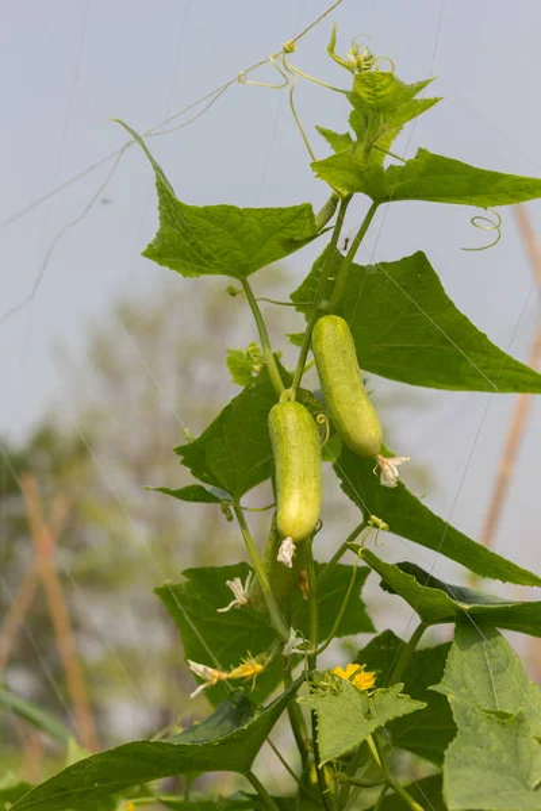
Could you tell me the width of the young green cucumber near (296,469) (m)? Leave out the unit.

0.03

How wide is the cucumber near (345,387), for grasping purposes (m)? Leave out the unit.

0.03

Going by actual dimensions, which is the bigger object here, the young green cucumber near (296,469) or the green leaf near (152,764)?

green leaf

Estimate the physical length of the cucumber near (345,387) from the picture. (Unit: m) Leave out the unit.

0.11

Tell me how far into the scene the green leaf near (152,764) sits, measured from the camera. (Unit: m) Leave out the unit.

1.22

